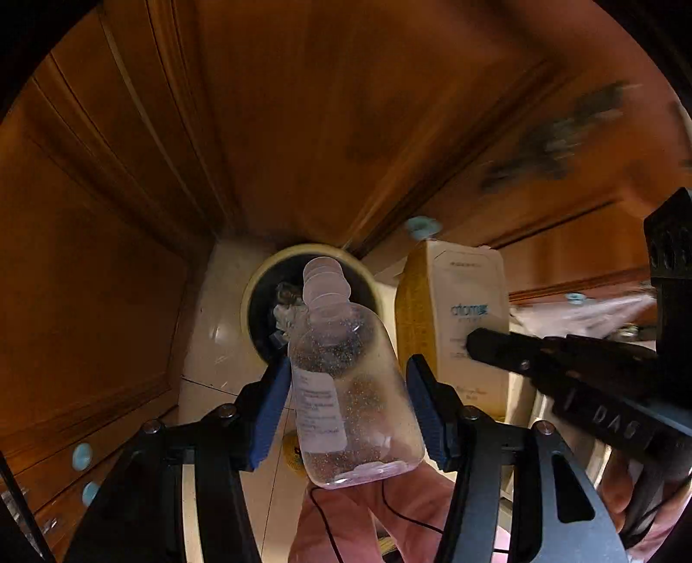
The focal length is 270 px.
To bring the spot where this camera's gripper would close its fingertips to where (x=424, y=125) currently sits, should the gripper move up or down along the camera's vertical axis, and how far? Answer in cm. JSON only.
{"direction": "up", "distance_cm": 16.0}

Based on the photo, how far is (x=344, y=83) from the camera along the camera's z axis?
0.474ft

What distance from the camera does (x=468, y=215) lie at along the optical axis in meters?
0.257

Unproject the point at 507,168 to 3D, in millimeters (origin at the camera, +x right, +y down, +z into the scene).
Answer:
(132, -101, 168)

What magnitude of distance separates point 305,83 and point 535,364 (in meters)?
0.228

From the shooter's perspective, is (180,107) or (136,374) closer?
(180,107)

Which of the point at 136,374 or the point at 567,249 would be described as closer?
the point at 567,249

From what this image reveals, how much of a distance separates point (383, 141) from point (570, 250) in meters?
0.281

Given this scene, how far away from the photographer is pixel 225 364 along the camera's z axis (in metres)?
0.589

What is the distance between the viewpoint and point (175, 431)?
6.3 cm

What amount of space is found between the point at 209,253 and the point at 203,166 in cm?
31.1

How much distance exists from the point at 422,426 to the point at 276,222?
0.429 m

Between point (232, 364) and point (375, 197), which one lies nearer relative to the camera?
point (375, 197)

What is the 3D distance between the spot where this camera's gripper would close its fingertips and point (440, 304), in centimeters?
6.5

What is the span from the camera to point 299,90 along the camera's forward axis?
0.159 m

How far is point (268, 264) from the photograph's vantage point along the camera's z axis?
393 mm

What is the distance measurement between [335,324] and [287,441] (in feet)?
1.961

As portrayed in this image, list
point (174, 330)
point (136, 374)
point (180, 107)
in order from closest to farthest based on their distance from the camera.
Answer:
point (180, 107), point (136, 374), point (174, 330)

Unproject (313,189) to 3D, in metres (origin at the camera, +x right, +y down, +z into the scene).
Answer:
(-0.038, -0.128, 0.308)

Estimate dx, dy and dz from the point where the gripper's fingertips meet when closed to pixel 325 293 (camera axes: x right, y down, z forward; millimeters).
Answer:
(-12, -35, 37)

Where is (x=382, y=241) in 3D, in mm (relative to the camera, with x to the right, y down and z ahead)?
(58, -80, 401)

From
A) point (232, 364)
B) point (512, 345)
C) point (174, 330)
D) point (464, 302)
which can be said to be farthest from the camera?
point (232, 364)

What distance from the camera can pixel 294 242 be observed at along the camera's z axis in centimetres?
53.1

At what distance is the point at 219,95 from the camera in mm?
168

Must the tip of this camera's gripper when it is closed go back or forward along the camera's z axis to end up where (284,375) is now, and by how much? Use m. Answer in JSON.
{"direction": "back", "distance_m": 0.019}

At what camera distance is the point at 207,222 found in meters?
0.479

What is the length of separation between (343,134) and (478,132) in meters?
0.112
